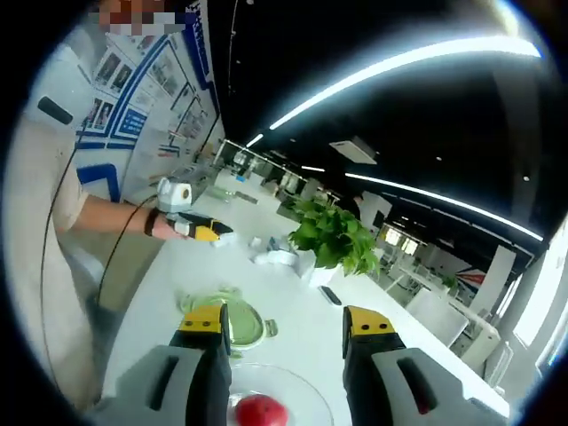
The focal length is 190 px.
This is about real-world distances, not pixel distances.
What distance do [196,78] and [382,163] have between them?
13.872 feet

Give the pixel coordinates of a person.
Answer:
[44,231]

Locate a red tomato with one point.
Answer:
(260, 411)

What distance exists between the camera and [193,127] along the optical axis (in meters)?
3.523

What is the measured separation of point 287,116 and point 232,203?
11.463ft

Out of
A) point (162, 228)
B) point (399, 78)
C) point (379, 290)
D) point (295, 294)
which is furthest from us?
point (399, 78)

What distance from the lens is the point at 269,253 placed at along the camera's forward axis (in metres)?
0.690

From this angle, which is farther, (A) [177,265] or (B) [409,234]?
(B) [409,234]

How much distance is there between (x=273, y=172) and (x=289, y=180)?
0.567 metres

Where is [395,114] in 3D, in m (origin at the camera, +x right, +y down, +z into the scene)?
(1.482, -1.522, 2.110)

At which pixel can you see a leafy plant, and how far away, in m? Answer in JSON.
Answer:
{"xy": [334, 238], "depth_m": 0.617}

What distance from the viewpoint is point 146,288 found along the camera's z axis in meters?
0.274

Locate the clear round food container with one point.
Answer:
(297, 377)

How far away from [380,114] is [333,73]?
3.143 ft

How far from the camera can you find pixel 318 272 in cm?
67.6

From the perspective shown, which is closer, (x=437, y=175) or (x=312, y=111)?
(x=437, y=175)

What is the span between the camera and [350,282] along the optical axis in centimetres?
92.8

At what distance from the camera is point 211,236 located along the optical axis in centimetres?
34.0

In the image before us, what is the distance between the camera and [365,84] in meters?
1.896

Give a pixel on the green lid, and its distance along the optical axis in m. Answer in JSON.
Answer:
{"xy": [241, 325], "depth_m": 0.337}

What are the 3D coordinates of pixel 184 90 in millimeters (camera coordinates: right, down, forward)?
(-1698, -2012, 2064)

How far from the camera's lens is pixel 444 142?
1.887m
